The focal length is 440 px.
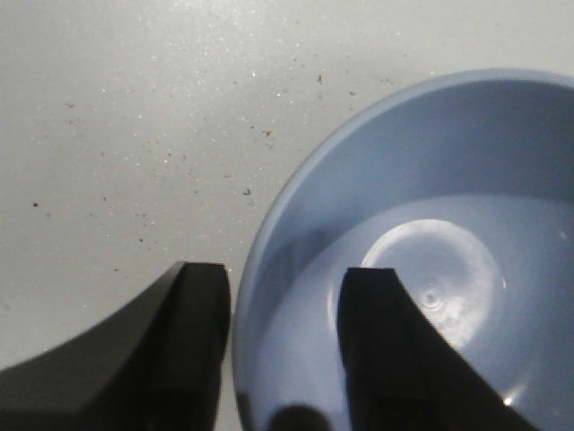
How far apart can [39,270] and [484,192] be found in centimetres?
15.9

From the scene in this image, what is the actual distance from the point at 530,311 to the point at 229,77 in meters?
0.138

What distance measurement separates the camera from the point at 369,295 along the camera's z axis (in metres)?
0.099

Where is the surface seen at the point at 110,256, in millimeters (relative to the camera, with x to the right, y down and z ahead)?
(-63, 22, 158)

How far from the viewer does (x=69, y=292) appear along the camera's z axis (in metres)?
0.157

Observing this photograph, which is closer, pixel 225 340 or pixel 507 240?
pixel 225 340

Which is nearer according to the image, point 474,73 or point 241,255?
point 474,73

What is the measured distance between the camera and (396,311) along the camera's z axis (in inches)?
3.70

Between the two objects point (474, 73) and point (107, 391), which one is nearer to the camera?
point (107, 391)

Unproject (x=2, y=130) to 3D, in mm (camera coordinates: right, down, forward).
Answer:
(-102, -23, 158)

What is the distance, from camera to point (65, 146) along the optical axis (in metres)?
0.159

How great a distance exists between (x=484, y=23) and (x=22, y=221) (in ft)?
0.602

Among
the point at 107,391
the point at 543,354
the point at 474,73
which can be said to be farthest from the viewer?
the point at 543,354

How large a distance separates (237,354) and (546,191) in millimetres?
113

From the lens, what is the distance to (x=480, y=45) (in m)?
0.166

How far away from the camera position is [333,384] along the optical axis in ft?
0.489

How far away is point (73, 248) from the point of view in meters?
0.158

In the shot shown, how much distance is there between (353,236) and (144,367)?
0.313 feet

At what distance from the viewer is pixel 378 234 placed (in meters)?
0.160

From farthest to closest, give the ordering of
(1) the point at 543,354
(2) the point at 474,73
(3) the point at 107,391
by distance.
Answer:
(1) the point at 543,354
(2) the point at 474,73
(3) the point at 107,391

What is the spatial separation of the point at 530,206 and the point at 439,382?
10.1 centimetres

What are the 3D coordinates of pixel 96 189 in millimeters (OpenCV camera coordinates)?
(-69, -2, 159)

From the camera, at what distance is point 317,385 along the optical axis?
0.147m
